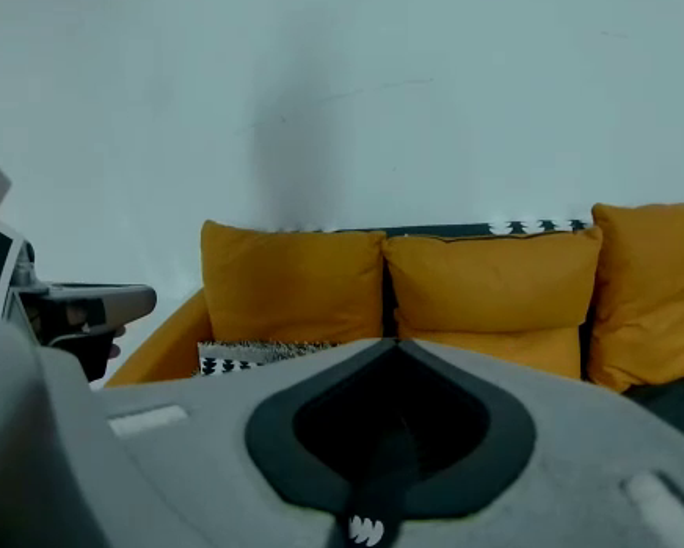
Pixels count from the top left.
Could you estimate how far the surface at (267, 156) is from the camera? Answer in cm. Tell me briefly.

52.5 cm.

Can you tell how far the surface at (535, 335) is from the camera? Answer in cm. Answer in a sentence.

The camera is 32.9 cm from the surface at (535, 335).

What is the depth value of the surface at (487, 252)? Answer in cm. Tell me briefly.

Maybe 30.7 cm.

